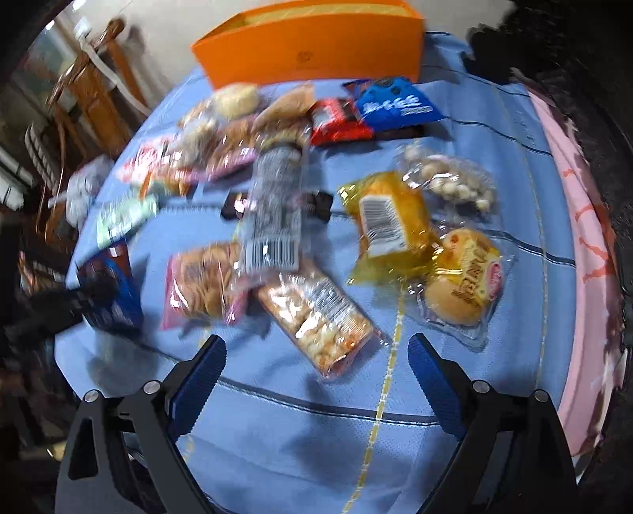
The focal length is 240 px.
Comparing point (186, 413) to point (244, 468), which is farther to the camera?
point (244, 468)

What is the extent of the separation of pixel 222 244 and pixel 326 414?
0.534 feet

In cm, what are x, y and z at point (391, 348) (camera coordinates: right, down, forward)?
(5.5, 6.0, 17.2)

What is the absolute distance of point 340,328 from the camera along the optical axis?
0.508ft

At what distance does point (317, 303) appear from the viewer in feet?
0.530

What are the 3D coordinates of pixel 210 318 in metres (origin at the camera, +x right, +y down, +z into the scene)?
(-0.092, 0.042, 0.190)

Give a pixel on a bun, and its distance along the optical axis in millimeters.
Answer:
[463,276], 144 millimeters

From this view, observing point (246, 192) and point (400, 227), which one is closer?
point (400, 227)

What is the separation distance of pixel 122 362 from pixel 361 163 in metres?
0.347

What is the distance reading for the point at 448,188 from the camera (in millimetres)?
168

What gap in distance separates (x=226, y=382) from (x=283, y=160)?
196mm

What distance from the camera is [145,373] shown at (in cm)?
19.2

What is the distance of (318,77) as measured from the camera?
28.1 centimetres

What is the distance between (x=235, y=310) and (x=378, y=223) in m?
0.118

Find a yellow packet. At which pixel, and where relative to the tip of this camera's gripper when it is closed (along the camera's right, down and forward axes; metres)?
(388, 221), offset (0.045, -0.068, 0.025)

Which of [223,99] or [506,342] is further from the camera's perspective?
[223,99]

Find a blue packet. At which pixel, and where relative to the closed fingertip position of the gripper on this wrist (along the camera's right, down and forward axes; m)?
(395, 105), offset (0.083, -0.215, 0.082)

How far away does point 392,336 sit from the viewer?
0.175 m

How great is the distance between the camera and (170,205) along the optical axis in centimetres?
25.2

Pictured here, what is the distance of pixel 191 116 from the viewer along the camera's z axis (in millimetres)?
274

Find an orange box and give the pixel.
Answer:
(309, 43)
